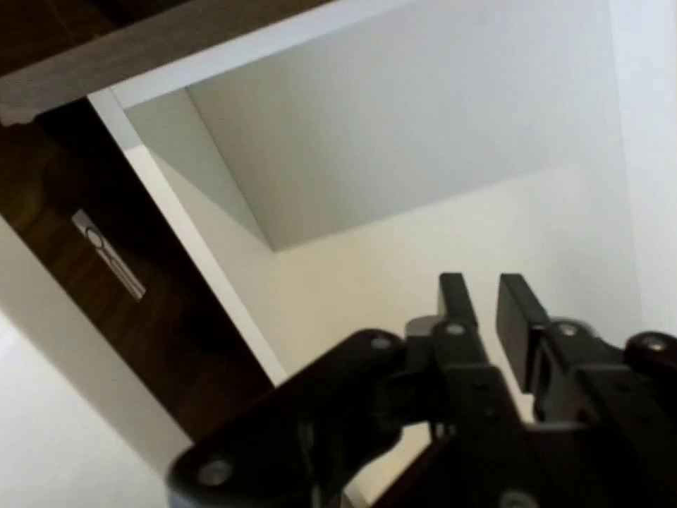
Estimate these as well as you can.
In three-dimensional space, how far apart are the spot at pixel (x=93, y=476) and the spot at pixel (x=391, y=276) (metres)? 0.244 m
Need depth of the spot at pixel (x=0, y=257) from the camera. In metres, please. 0.274 m
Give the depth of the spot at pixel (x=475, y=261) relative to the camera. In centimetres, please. 41.2 cm
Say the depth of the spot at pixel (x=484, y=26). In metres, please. 0.324 m
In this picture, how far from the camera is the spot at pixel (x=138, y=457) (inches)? 12.6 in
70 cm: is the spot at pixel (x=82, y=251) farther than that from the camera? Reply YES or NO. NO
